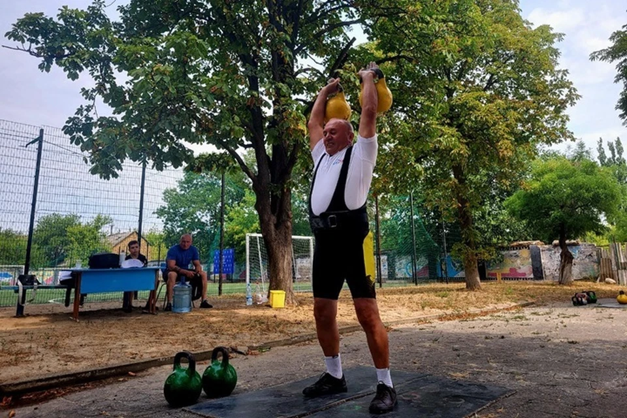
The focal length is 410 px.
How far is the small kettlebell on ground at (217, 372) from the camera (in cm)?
311.7
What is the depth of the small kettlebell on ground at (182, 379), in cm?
291.0
